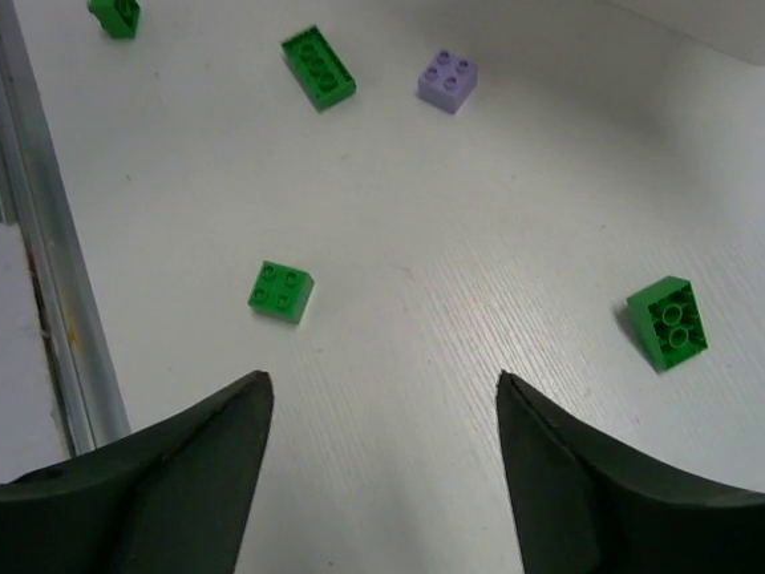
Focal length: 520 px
the small green brick at (663,311) estimated length (centimeters) = 5.1
width (the chunkier dark green brick at (315,63)) (centimeters) = 3.4
the small green brick at (663,311) distance from viewpoint (centimeters) = 30.3
object width the light purple brick at (448,80) (centimeters) = 3.5
